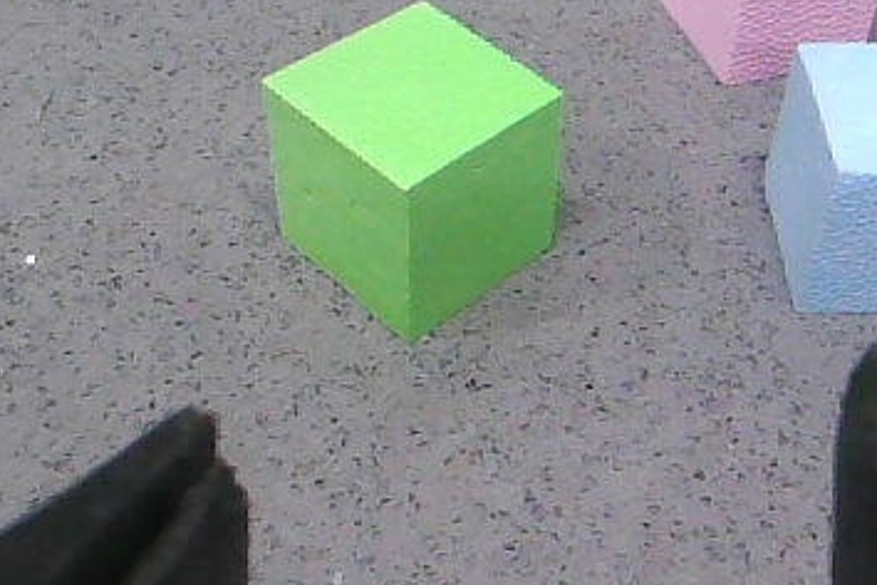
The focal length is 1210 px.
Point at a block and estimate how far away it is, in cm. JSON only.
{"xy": [412, 137], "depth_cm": 32.2}
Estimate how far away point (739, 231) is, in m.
0.395
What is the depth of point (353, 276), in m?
0.356
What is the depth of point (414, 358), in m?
0.348
